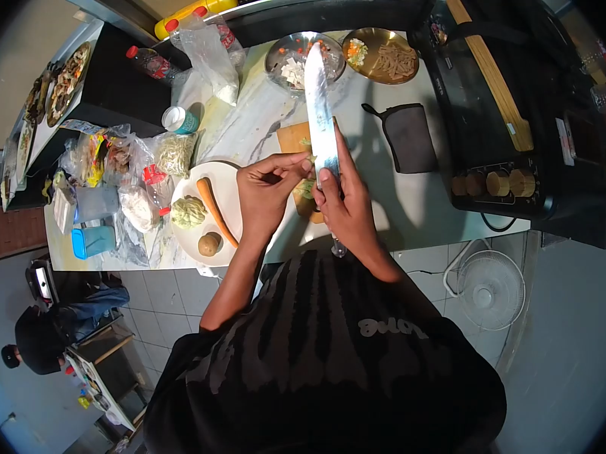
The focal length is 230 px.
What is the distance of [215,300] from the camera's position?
353 mm

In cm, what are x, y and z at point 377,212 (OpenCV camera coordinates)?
(16.8, -3.4, 50.6)

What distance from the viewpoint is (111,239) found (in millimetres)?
626

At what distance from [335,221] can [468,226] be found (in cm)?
42.7

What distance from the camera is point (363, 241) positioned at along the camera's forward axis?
0.949 feet

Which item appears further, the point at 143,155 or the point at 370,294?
the point at 143,155

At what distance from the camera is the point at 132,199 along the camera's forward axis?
52.3cm

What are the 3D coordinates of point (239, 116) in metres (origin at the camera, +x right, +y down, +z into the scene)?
(-0.158, -0.277, 0.520)

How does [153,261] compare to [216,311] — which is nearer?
[216,311]

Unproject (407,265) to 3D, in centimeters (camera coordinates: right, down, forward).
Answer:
(68.1, 24.6, 140.2)

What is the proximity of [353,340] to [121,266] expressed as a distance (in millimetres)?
813

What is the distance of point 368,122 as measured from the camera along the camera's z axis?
48.6cm

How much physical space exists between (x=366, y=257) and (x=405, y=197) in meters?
0.27

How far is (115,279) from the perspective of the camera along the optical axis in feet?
5.98

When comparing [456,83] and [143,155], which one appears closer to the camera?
[456,83]

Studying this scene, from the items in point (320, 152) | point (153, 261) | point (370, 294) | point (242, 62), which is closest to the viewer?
point (320, 152)

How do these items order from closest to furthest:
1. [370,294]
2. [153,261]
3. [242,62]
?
[370,294], [242,62], [153,261]

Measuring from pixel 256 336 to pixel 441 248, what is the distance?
1506 mm

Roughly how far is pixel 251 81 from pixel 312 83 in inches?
14.87

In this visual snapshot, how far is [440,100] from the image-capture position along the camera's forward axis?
420 millimetres

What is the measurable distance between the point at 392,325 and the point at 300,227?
0.33 m

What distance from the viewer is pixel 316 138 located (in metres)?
0.27

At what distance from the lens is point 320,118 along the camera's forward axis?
0.823 ft
